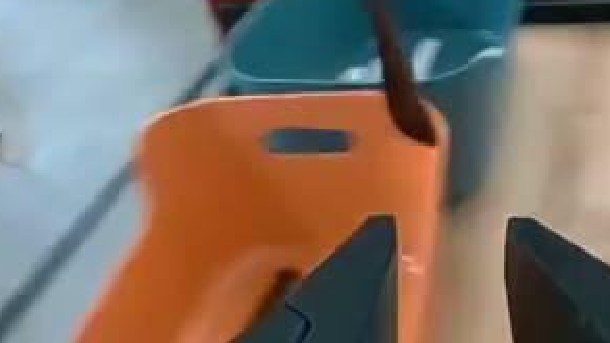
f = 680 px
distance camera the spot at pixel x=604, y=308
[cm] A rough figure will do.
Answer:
approx. 7 cm
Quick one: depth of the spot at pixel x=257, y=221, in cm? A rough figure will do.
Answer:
approx. 46 cm
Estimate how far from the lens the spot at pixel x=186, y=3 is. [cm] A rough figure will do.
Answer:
approx. 303 cm
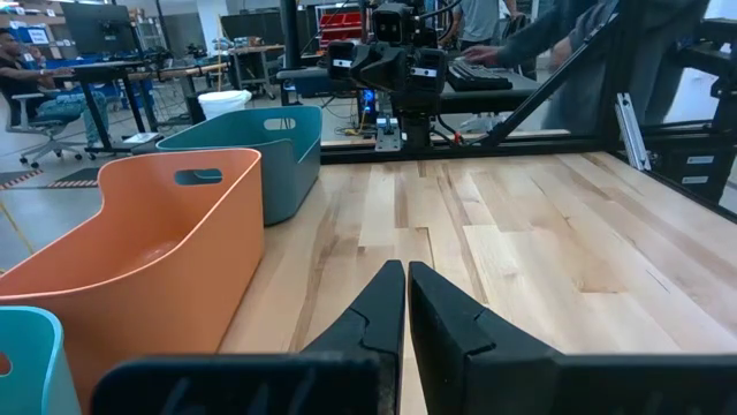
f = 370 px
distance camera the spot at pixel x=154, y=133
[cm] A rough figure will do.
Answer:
approx. 429 cm
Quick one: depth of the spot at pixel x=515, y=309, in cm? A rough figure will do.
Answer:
approx. 34 cm
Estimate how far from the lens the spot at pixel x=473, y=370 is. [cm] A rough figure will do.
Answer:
approx. 6 cm
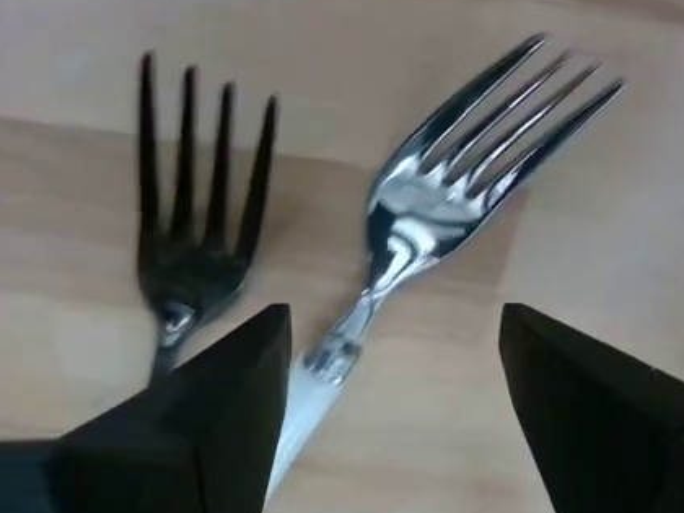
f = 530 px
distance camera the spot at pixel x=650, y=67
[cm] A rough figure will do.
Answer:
approx. 9 cm
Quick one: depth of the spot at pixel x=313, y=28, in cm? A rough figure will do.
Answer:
approx. 9 cm
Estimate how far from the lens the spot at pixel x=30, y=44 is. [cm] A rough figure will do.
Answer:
approx. 10 cm
